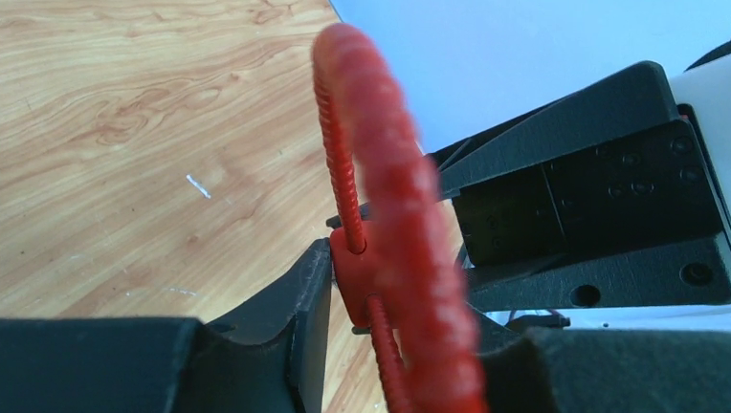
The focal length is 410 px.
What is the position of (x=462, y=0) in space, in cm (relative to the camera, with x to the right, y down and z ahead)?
(14.7, -31.3, 62.0)

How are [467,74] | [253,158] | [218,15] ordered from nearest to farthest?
[253,158]
[218,15]
[467,74]

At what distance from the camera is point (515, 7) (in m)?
0.59

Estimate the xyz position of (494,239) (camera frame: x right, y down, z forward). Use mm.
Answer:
(58, 15, 186)

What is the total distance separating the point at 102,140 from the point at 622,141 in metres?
0.33

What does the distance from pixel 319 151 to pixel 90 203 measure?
0.25 meters

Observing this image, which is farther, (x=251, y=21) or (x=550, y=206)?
(x=251, y=21)

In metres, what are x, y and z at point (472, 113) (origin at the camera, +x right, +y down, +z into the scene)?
(0.181, -0.158, 0.698)

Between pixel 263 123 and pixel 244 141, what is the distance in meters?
0.04

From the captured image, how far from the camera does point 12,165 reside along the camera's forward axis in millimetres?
256

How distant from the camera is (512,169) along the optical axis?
5.74 inches

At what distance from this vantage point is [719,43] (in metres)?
0.52

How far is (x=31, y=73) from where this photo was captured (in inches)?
11.07

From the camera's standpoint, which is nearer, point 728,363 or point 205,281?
point 728,363

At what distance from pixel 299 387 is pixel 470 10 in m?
0.66

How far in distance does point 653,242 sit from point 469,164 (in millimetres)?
68

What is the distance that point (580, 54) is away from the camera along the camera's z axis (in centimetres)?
59.0

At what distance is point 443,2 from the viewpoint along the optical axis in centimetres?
63.2

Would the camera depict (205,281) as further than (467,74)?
No

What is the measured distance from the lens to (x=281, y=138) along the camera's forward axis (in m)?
0.44

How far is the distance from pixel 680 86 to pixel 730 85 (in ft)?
0.04

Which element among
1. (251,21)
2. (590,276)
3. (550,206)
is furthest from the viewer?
(251,21)

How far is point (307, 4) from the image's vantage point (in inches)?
22.31
